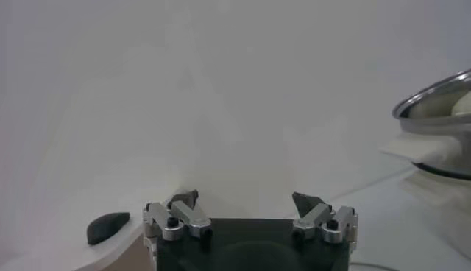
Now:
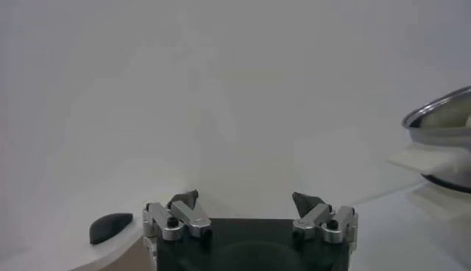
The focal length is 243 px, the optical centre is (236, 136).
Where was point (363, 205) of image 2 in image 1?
[356, 194]
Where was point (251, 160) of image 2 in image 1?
[245, 154]
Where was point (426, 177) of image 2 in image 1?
[416, 164]
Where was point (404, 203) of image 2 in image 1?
[395, 190]
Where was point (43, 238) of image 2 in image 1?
[38, 241]
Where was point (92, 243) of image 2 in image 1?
[90, 243]
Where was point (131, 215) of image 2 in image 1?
[128, 214]
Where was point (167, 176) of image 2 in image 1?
[162, 174]
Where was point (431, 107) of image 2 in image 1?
[419, 96]
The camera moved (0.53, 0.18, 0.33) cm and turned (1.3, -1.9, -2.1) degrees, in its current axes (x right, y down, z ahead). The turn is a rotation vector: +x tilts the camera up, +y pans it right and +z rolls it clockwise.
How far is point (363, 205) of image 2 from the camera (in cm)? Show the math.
Same point in image 1: (356, 194)
Lens distortion: small
Without the rotation = (356, 194) rotated by (-1.3, 1.9, 2.1) degrees = (365, 206)
Shift in x = 365 − 363 = 2 px, too small to triangulate
Depth by eye ≈ 60.7 cm
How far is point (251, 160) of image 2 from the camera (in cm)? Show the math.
Same point in image 1: (245, 154)
Lens distortion: small
Without the rotation = (245, 154) rotated by (-1.3, 1.9, 2.1) degrees = (252, 160)
Shift in x = 252 − 251 = 1 px, too small to triangulate
Depth by eye ≈ 65.4 cm
